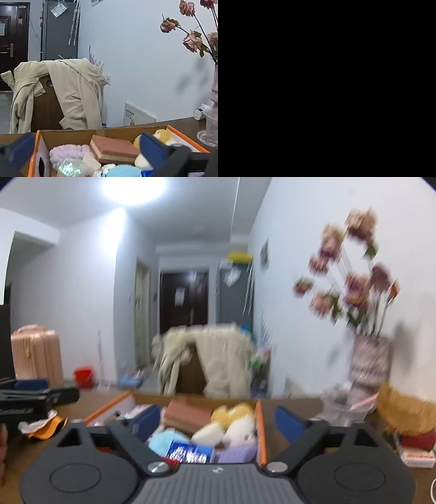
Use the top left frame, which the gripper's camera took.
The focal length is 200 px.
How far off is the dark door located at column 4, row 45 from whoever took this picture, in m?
4.005

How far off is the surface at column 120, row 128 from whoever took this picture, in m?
0.476

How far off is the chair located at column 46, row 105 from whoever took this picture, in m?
1.055

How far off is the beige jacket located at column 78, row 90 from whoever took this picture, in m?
1.106

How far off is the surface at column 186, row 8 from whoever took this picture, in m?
0.686

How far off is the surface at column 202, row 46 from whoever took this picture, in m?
0.678

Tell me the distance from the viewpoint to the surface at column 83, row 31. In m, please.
2.754

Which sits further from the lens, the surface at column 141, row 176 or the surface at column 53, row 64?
surface at column 53, row 64

